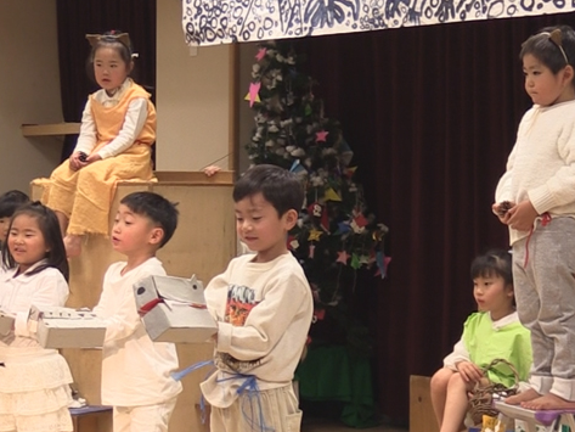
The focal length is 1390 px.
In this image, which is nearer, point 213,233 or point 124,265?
point 124,265

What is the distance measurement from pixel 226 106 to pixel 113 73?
1551mm

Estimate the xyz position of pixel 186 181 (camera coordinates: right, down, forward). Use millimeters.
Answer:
(-434, -146, 6004)

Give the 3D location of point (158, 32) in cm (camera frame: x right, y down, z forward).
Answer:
(-74, -105, 802)

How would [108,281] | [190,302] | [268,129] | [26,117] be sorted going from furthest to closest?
1. [26,117]
2. [268,129]
3. [108,281]
4. [190,302]

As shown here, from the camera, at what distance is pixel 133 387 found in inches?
186

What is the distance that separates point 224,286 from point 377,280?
3.76 meters

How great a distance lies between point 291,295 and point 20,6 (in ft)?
19.6

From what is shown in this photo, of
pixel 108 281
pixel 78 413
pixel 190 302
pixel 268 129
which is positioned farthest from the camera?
pixel 268 129

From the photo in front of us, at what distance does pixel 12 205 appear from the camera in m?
6.76

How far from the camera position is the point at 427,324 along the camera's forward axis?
24.1 ft

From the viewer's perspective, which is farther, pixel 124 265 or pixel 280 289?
pixel 124 265

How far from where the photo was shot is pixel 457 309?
23.5 ft

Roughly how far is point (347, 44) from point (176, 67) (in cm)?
99

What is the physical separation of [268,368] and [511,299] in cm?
168

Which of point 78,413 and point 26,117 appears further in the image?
point 26,117

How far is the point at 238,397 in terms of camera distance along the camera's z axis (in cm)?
379

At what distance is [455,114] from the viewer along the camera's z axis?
7182 millimetres

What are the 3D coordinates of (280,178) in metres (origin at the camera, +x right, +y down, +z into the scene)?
(-0.02, -0.10, 3.81)

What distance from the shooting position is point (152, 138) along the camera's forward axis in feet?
20.2

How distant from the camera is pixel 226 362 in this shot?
381cm

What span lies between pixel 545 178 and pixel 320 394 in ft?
12.8

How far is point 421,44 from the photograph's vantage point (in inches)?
287
